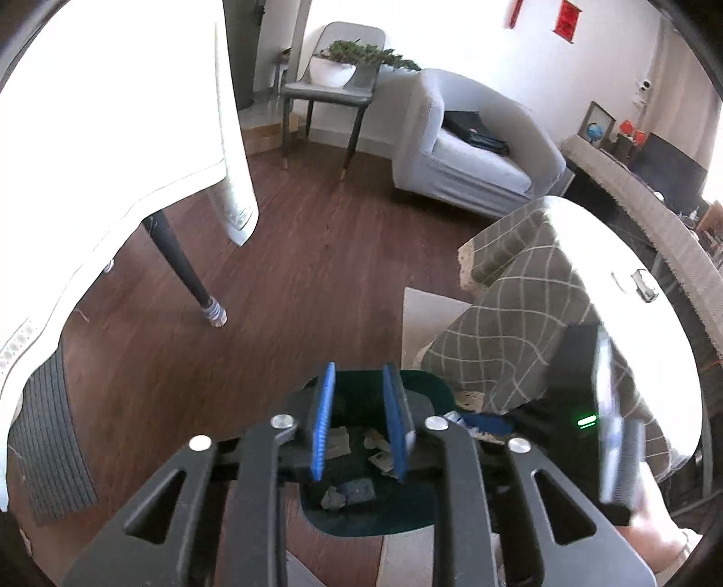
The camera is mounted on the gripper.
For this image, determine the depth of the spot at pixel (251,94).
roughly 193.9 centimeters
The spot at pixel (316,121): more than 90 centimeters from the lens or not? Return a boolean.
true
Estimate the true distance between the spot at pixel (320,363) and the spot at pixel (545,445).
roughly 61.1 centimeters
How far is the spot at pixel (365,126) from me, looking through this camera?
roughly 143.4 centimeters
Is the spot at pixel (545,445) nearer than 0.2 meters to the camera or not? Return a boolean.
true
